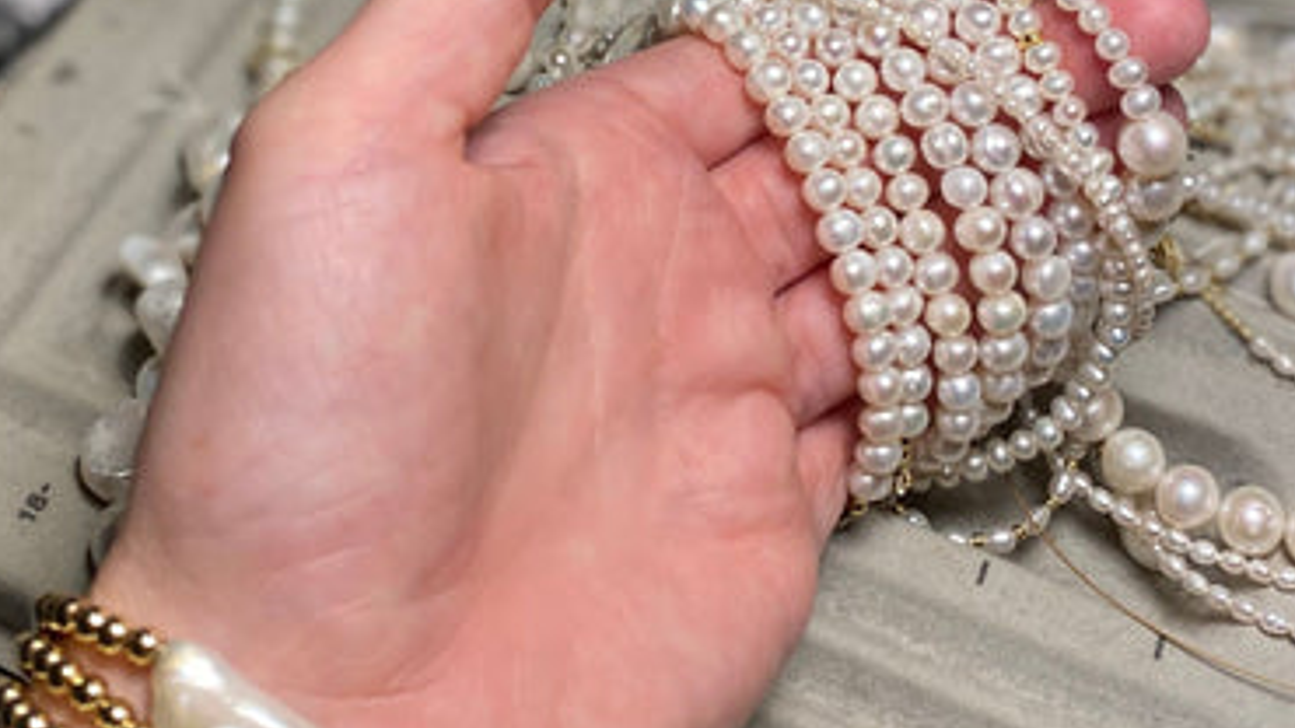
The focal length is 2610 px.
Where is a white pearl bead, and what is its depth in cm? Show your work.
Location: (113, 449)
Endpoints: (99, 498), (127, 400)
Size in pixels = sqrt((127 - 99)^2 + (498 - 400)^2) = 102 px
Actual size ≈ 1.4 cm
Depth = focal length * actual size / size in pixels = 2610 * 1.4 / 102 = 35.8 cm
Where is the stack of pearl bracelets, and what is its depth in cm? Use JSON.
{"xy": [960, 148], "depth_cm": 35.3}
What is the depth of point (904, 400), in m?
0.35
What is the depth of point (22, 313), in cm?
38.4
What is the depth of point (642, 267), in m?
0.34
